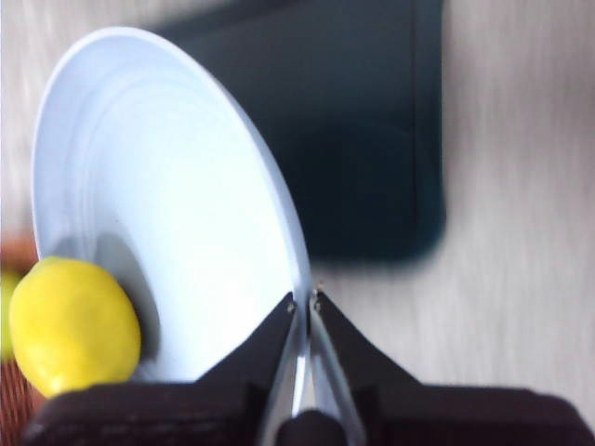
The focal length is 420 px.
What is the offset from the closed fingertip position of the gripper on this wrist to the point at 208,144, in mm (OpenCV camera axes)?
(-39, -60, 42)

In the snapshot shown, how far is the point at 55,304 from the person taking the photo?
20.2 centimetres

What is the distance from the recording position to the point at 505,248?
19.7 centimetres

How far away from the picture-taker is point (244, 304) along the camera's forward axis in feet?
0.568

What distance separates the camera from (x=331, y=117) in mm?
231

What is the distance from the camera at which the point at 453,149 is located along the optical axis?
0.206m

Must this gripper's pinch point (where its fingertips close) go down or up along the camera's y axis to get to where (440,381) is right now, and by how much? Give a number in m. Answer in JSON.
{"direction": "down", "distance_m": 0.052}

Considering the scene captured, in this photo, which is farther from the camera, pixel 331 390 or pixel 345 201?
pixel 345 201

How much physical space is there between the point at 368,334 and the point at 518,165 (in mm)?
116

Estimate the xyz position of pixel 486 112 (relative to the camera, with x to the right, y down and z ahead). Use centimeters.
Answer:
(8.5, -5.1, 19.8)

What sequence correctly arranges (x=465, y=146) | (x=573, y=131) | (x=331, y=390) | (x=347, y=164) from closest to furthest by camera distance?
(x=331, y=390)
(x=573, y=131)
(x=465, y=146)
(x=347, y=164)

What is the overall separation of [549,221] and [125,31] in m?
0.190

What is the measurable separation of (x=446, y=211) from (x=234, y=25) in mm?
172

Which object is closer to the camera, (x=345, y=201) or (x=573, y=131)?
(x=573, y=131)

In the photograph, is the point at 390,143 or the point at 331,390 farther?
the point at 390,143

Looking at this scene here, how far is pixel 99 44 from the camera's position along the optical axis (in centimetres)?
16.2

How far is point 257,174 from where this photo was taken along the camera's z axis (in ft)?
0.497

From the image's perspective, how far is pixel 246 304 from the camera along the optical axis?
0.563 feet

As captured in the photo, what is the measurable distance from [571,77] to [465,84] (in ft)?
0.142

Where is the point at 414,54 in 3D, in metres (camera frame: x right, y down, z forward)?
(0.053, -0.082, 0.206)

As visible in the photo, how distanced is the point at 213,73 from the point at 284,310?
208 mm

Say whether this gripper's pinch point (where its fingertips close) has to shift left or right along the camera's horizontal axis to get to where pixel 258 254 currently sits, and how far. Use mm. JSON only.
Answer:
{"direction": "left", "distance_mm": 19}

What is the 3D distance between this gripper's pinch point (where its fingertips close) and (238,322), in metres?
0.062

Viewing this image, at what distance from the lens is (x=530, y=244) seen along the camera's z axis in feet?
0.628

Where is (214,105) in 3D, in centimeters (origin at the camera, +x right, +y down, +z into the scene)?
(-3.4, -4.3, 15.6)

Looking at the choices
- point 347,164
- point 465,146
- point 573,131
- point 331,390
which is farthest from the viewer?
point 347,164

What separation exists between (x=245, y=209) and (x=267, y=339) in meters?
0.074
